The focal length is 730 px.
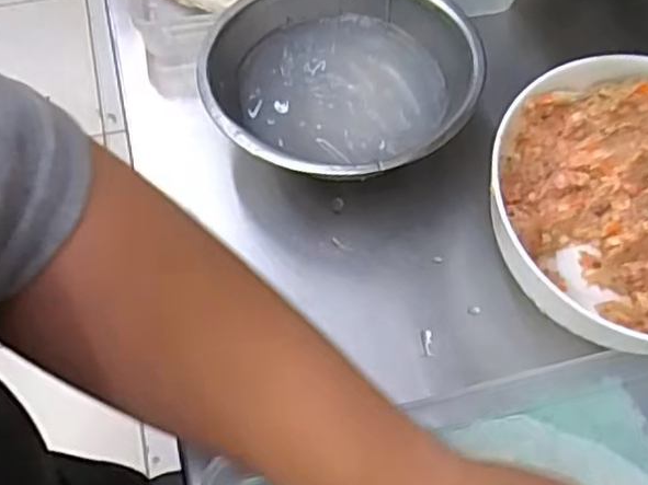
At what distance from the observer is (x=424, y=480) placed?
32.3 centimetres

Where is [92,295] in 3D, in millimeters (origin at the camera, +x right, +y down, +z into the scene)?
(-84, 19, 275)

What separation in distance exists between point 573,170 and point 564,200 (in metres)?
0.020

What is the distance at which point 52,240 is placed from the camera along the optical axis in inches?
10.42

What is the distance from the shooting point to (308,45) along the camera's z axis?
498 millimetres

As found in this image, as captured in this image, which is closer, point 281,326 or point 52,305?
point 52,305

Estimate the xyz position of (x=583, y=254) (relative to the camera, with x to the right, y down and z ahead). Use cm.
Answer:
(16.7, 0.8, 45.9)

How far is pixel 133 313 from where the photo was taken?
282 mm

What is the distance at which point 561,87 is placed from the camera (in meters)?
0.435

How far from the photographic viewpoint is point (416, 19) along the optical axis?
49.5cm

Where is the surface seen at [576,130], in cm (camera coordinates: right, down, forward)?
(16.0, -7.0, 44.6)

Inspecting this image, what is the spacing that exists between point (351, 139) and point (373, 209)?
51mm

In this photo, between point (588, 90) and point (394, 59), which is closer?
point (588, 90)

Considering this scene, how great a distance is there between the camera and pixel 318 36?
1.650ft

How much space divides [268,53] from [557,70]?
0.641 ft

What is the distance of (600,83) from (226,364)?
29.0 cm

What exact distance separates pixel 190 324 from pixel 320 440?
2.96 inches

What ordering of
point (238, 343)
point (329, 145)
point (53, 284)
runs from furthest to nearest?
point (329, 145), point (238, 343), point (53, 284)

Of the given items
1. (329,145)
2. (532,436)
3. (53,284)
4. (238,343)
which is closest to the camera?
(53,284)

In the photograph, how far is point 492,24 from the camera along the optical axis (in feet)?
1.879

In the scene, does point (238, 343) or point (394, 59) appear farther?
point (394, 59)

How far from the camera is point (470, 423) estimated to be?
0.415 m

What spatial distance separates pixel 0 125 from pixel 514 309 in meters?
0.311
